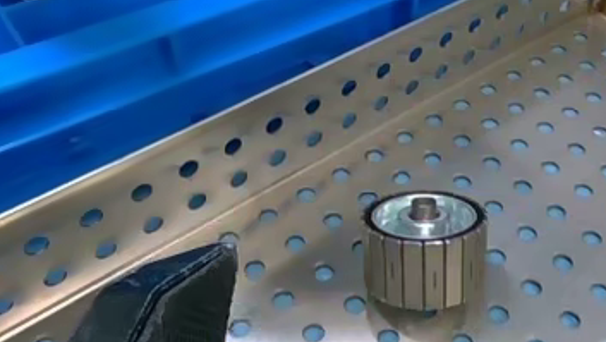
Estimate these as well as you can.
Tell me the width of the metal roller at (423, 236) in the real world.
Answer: 3.1 cm
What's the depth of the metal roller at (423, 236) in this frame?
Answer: 18.1 cm
